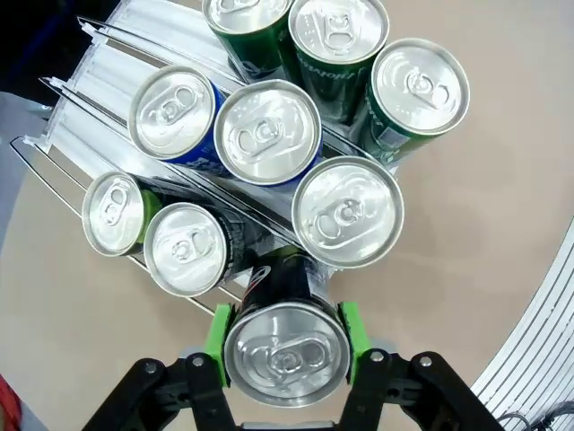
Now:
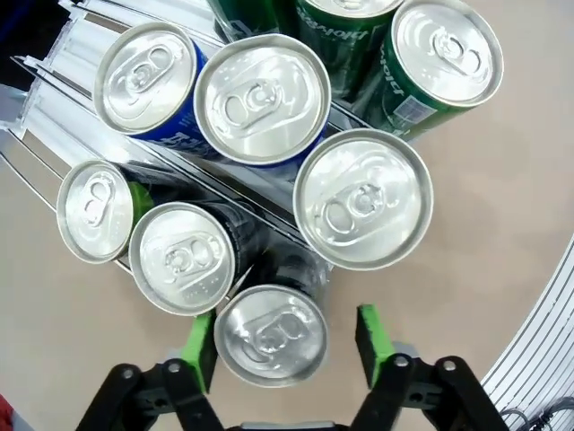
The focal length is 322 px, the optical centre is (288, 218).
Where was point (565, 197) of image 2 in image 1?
[553, 206]
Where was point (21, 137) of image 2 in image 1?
[46, 152]
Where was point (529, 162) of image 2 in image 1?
[517, 174]
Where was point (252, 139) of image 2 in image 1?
[260, 164]
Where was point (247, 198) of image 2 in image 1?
[255, 210]
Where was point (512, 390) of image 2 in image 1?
[513, 394]
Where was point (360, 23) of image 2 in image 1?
[347, 67]
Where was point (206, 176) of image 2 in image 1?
[220, 191]
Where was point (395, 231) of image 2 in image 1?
[374, 236]
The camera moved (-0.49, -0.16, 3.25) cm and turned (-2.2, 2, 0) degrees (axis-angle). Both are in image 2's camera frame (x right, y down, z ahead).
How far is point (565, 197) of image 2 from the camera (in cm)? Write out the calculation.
In image 1: (553, 206)
Lens distortion: too large to triangulate
Depth ≈ 24.1 cm
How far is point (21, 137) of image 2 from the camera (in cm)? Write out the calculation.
In image 1: (46, 152)
Lens distortion: too large to triangulate
Depth ≈ 26.8 cm
